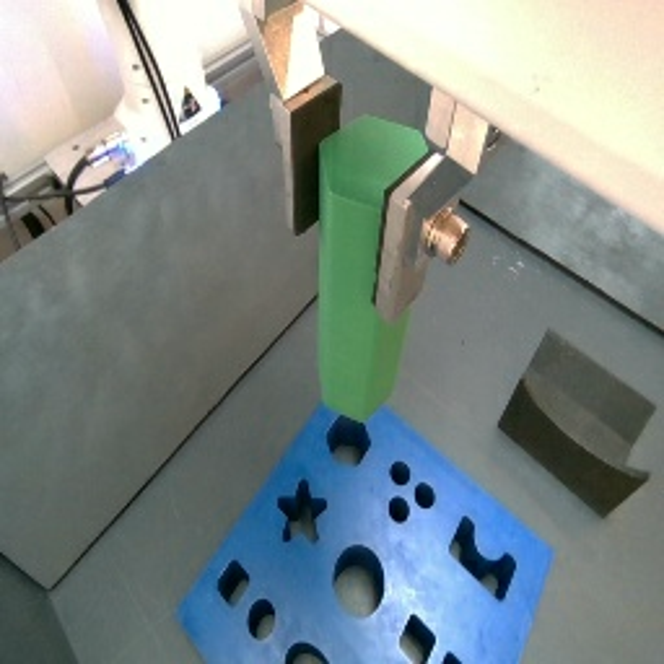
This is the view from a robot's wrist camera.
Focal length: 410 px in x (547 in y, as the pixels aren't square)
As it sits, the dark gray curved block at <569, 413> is 2.6 in tall.
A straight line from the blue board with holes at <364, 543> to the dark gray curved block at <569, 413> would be 10.7 in long.
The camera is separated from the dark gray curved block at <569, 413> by 17.9 in.
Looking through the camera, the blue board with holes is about 13.9 in away.
